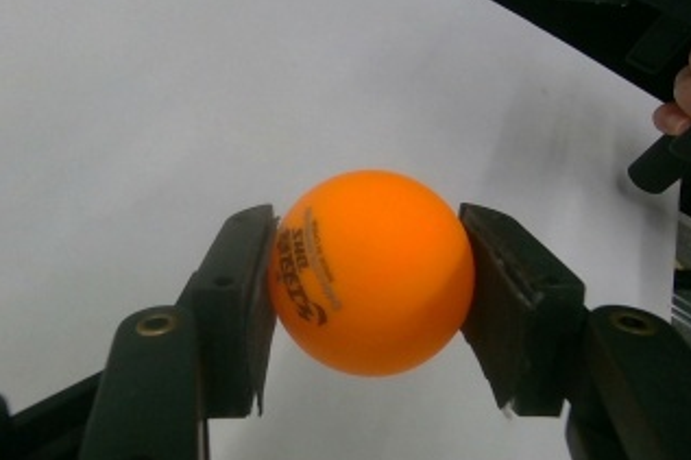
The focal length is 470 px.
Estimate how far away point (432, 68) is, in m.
0.315
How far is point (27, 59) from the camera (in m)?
0.223
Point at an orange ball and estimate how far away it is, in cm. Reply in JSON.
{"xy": [373, 260], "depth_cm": 7.1}
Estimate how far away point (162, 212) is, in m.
0.199
